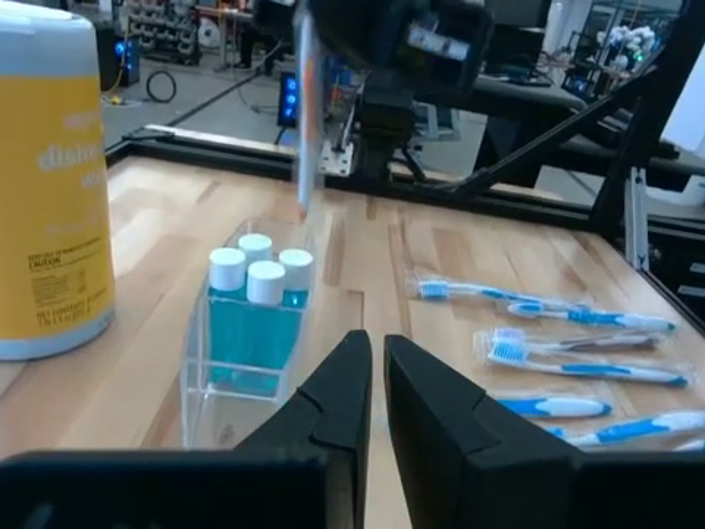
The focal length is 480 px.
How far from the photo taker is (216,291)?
29.5 centimetres

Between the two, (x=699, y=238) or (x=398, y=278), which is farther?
(x=699, y=238)

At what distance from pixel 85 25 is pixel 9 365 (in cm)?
22.7

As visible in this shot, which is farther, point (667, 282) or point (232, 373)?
point (667, 282)

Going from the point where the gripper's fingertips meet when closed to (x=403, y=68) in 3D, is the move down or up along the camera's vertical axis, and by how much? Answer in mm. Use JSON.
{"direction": "up", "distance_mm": 160}

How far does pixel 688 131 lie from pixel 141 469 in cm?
415.4

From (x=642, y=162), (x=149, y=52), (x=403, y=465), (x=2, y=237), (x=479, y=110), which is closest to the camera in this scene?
(x=403, y=465)

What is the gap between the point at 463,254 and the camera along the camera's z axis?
59.8 centimetres

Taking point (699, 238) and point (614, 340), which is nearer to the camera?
point (614, 340)

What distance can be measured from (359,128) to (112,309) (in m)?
0.45

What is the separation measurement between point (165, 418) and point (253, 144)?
595mm

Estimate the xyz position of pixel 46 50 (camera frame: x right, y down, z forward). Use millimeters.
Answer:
(-163, -114, 245)

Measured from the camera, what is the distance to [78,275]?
1.024ft

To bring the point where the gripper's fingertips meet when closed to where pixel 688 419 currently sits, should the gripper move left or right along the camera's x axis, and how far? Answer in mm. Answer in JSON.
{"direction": "right", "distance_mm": 252}

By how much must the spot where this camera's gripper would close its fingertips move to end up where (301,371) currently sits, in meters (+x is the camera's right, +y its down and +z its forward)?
(-0.045, 0.062, 0.251)

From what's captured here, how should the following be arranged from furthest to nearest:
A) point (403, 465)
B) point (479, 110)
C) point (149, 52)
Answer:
point (149, 52), point (479, 110), point (403, 465)

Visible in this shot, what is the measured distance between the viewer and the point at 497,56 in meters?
1.16

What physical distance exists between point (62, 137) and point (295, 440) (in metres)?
0.28

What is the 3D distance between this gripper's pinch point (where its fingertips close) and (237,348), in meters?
0.22

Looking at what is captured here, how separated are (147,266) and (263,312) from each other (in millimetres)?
213

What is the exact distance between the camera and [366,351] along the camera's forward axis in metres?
0.09

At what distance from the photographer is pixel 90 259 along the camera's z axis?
0.32 m

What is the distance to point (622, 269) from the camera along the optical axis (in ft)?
2.10

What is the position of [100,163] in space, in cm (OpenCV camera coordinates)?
(-16.6, -6.6, 30.5)

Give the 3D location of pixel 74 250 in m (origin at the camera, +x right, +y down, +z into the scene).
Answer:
(-0.183, -0.009, 0.303)

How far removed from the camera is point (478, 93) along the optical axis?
107.5 centimetres

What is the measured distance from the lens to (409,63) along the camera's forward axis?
0.34 m
